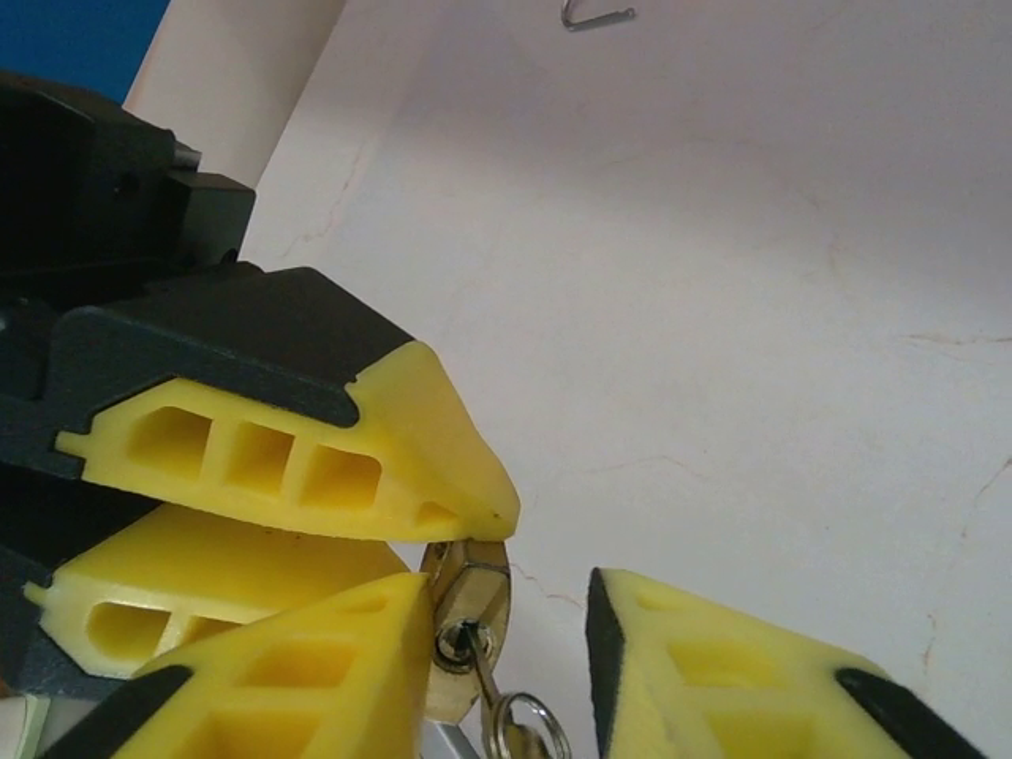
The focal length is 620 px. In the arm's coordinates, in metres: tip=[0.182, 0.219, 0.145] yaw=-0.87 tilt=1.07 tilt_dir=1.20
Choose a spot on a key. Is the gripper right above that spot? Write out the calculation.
Key: at (486, 685)
Spot straight below the gripper: (511, 601)
Error right in the image ≈ -0.005 m
Error up in the image ≈ -0.011 m
Image right, in the arm's axes = (cos(yaw), sin(yaw)) = (cos(-0.87), sin(-0.87)) = (0.645, -0.764)
Image up, in the arm's axes = (-sin(yaw), cos(yaw)) = (0.764, 0.645)
Move = error right × image right + error up × image up = -0.005 × (0.645, -0.764) + (-0.011) × (0.764, 0.645) = (-0.012, -0.003) m
New position = tip + move = (0.182, 0.219) + (-0.012, -0.003) = (0.170, 0.216) m
Distance to move = √((-0.012)² + (-0.003)²) = 0.012 m
Lined up (within 0.02 m)? 0.012 < 0.02, so yes
